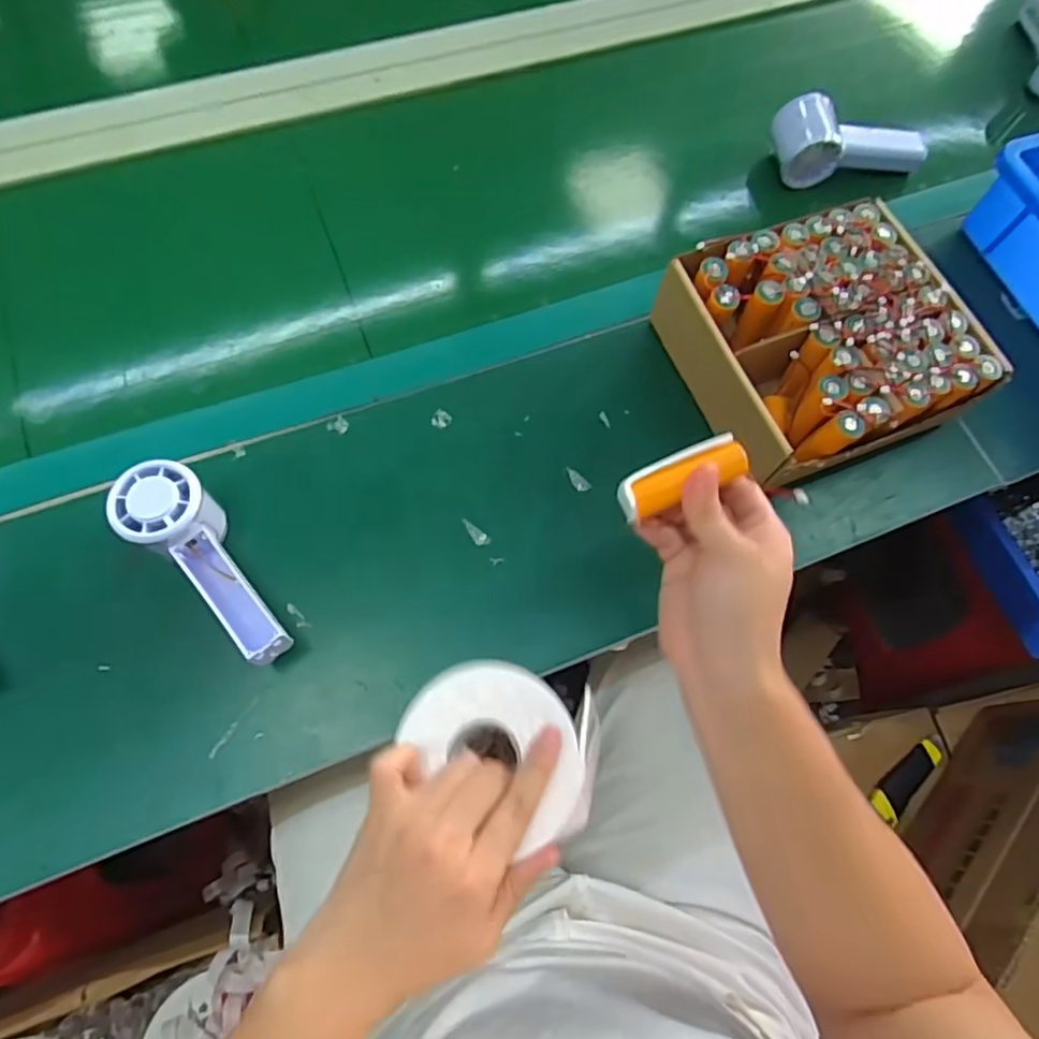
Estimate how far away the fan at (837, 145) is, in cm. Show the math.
Edges: (776, 161), (924, 139)
True size ≈ 14.6 cm
Size in pixels = √((924 - 776)² + (161 - 139)²) = 150 px
Focal length ≈ 630 px
Distance from the camera = focal length · true size / size in pixels = 630 · 14.6 / 150 = 61.3 cm
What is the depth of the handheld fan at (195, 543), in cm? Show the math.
Edges: (120, 475), (294, 643)
True size ≈ 16.3 cm
Size in pixels = √((294 - 120)² + (643 - 475)²) = 242 px
Distance from the camera = focal length · true size / size in pixels = 630 · 16.3 / 242 = 42.4 cm
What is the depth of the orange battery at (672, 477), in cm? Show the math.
Edges: (621, 507), (745, 449)
True size ≈ 7.6 cm
Size in pixels = √((745 - 621)² + (507 - 449)²) = 137 px
Distance from the camera = focal length · true size / size in pixels = 630 · 7.6 / 137 = 34.9 cm
